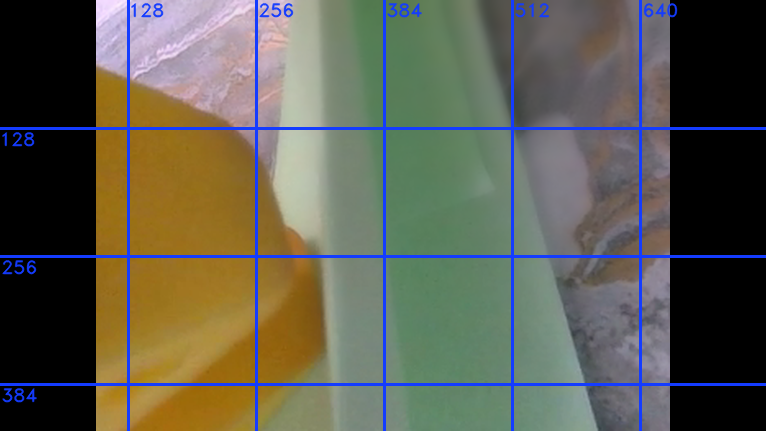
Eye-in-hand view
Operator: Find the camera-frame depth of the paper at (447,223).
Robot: Approximately 0.079 m
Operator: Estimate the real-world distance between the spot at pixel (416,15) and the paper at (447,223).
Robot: Approximately 0.027 m
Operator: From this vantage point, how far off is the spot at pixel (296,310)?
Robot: Approximately 0.065 m
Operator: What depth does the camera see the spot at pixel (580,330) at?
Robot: Approximately 0.075 m
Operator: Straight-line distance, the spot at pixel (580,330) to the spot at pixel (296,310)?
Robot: Approximately 0.033 m
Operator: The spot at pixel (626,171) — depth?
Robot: Approximately 0.072 m
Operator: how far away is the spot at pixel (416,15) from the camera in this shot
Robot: Approximately 0.083 m
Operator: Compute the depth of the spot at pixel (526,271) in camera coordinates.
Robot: Approximately 0.076 m
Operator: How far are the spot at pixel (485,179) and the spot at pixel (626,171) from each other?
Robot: Approximately 0.016 m
